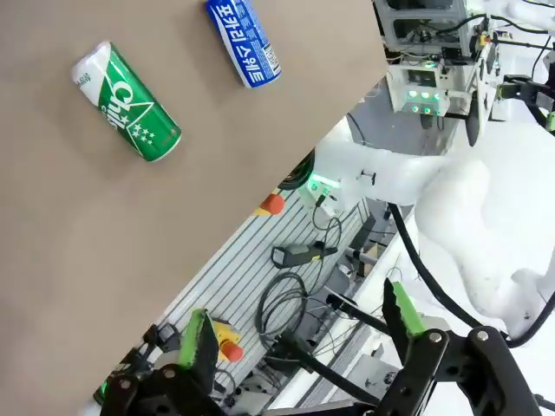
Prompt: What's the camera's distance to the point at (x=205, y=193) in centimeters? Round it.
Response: 41 centimeters

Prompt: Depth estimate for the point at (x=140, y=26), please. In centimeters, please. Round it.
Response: 28 centimeters

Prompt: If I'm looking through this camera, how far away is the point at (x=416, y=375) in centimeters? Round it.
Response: 7 centimeters

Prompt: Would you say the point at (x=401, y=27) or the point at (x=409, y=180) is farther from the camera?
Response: the point at (x=401, y=27)

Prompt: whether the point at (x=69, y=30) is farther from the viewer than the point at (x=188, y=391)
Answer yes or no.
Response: yes

